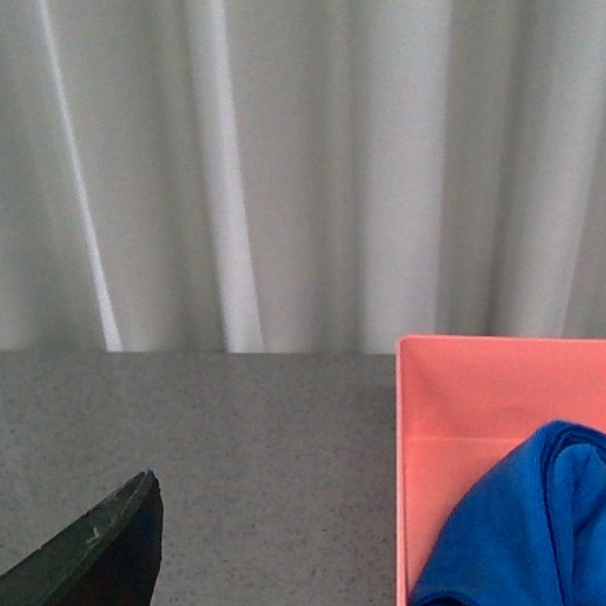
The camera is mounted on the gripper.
Input: How far past the fingertips, in the pointing direction, is the blue towel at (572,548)?
Output: About 8.4 inches
Input: how far left or right do the fingers have to go to be in line with the blue towel
Output: 4.7 inches to the right
Input: Which vertical adjustment, up or down in the camera picture, aims the jaws straight at the blue towel?
Output: Down
